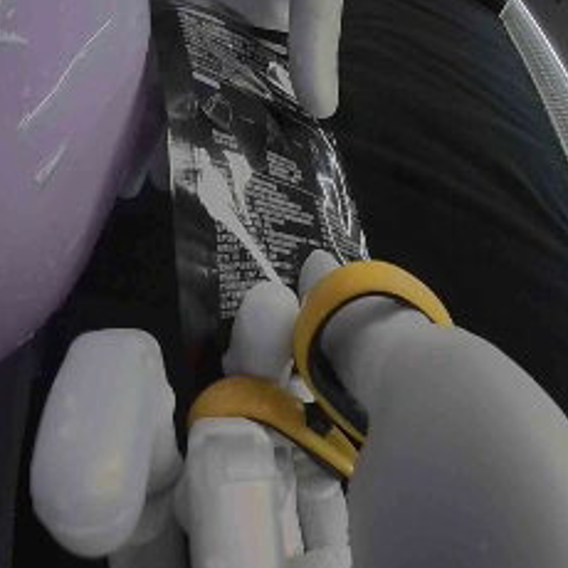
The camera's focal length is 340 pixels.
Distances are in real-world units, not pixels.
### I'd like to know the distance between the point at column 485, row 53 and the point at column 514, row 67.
0.27 metres

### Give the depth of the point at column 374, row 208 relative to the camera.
0.85 metres

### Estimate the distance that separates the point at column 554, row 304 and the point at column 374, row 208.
0.68 metres

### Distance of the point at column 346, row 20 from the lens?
1.29 metres

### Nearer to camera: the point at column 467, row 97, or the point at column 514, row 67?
The point at column 467, row 97

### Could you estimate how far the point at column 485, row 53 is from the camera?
1.56 metres

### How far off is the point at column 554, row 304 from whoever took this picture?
0.87 metres

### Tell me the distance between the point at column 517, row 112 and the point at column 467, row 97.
0.37 metres

